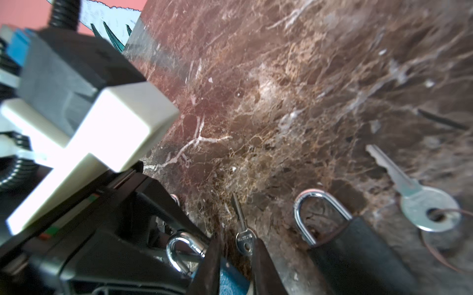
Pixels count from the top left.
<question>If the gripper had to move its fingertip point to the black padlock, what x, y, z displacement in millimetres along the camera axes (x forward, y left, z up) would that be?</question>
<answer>[-23, -55, 5]</answer>
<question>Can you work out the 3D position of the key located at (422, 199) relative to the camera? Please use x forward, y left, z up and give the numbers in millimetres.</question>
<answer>[69, -79, -18]</answer>
